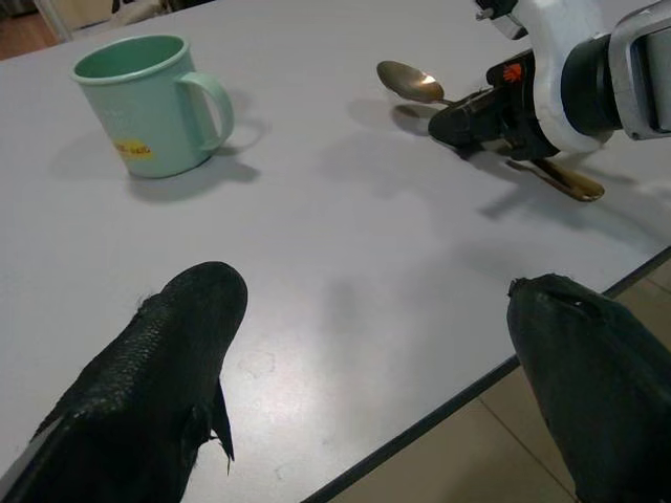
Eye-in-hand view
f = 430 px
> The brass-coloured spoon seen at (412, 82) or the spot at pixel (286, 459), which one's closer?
the spot at pixel (286, 459)
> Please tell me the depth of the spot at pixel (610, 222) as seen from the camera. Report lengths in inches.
about 9.3 inches
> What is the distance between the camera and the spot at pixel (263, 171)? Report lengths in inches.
about 12.2 inches
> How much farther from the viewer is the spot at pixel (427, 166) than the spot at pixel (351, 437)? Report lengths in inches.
about 4.6 inches
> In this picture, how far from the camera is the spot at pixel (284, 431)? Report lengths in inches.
about 7.1 inches
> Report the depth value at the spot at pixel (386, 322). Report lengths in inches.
about 8.4 inches
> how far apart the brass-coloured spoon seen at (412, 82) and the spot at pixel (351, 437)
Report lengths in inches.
about 10.6 inches
